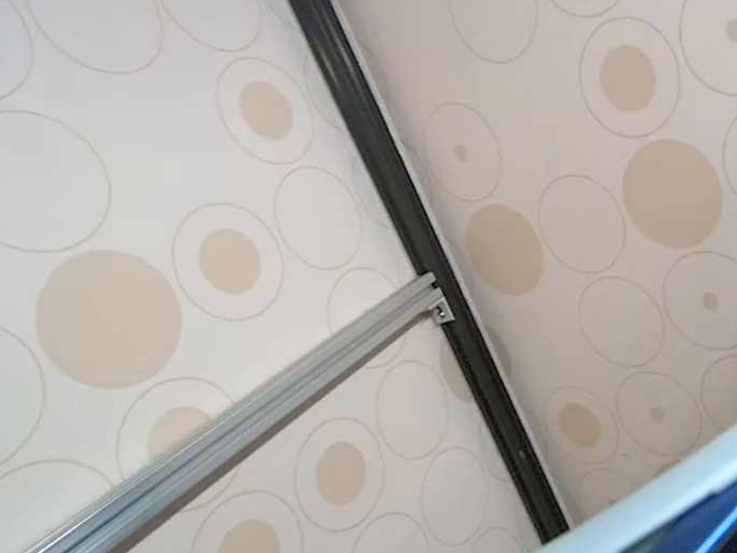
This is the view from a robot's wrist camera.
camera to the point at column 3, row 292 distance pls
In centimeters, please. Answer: about 65.2 centimeters
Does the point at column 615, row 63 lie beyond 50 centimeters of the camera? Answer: yep
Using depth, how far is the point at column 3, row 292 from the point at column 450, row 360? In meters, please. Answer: about 0.437 meters
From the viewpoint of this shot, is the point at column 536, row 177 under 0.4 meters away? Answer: nope
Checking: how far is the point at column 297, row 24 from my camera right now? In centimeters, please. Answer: about 86.9 centimeters
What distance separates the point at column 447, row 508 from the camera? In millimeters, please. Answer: about 853 millimeters
